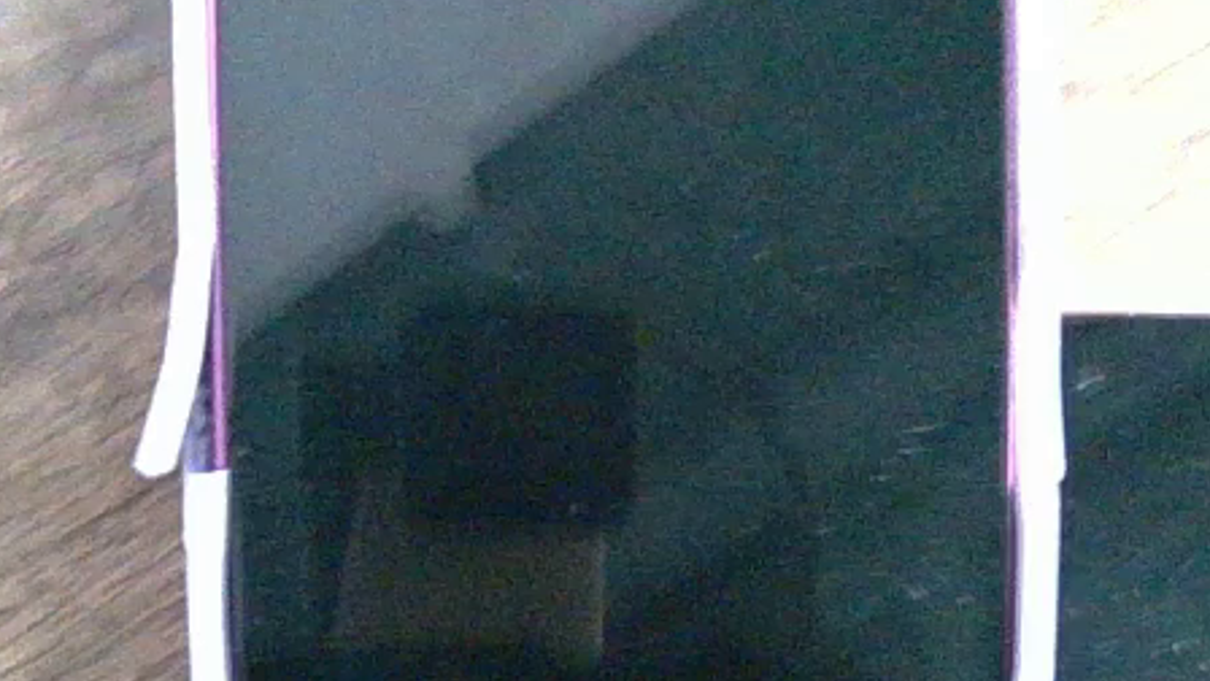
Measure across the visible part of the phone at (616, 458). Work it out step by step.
Real span ≈ 8.6 cm
Endpoints: (141, 458), (1062, 458)
Span in pixels = 1062 − 141 = 921 px
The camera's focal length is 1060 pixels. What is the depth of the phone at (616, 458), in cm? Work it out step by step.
Distance = focal length × real span / span in pixels = 1060 × 8.6 / 921 = 9.9 cm
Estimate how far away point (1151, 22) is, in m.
0.144
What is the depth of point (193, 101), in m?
0.089
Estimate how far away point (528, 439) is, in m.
0.094
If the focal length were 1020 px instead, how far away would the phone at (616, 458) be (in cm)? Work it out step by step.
Distance = focal length × real span / span in pixels = 1020 × 8.6 / 921 = 9.5 cm
